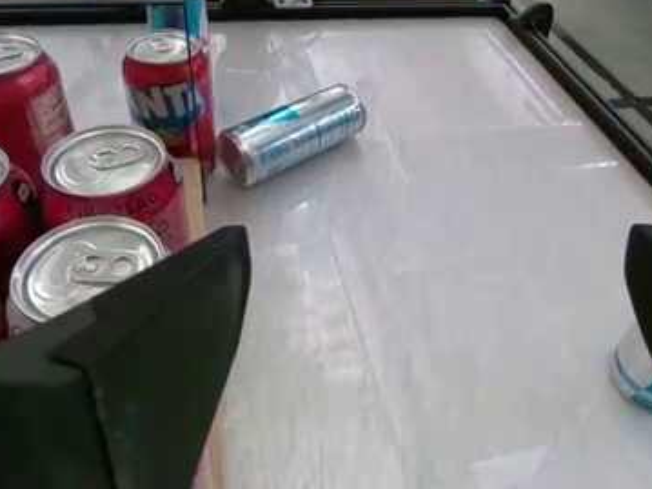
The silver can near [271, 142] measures 0.05 meters across.
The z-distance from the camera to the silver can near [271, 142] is 0.50 meters.
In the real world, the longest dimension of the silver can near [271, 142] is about 0.14 meters.
